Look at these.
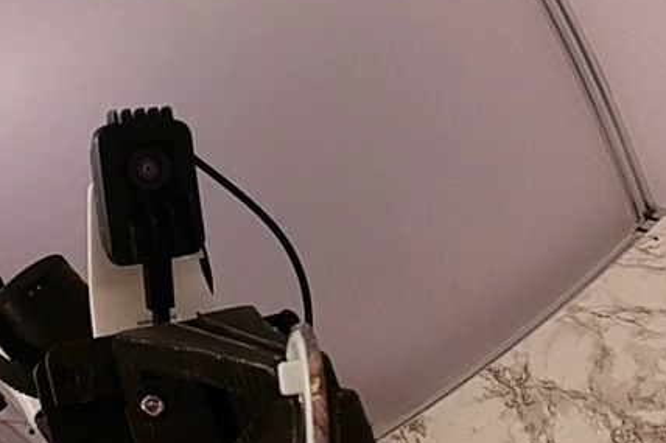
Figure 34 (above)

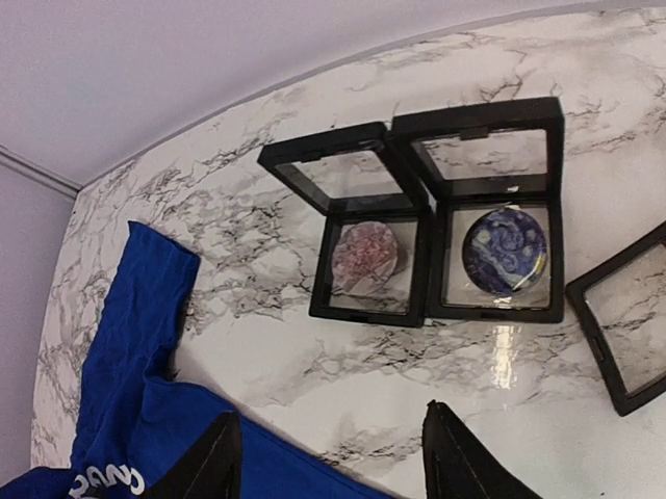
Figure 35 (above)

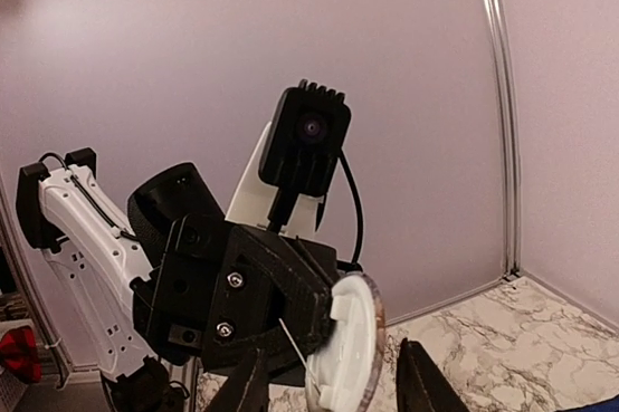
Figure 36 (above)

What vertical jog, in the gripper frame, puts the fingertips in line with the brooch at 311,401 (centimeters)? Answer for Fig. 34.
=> Up: 1.2cm.
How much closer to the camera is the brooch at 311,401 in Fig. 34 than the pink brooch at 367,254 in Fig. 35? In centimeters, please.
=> 11.8cm.
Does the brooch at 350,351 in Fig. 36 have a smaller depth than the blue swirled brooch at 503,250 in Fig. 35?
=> Yes.
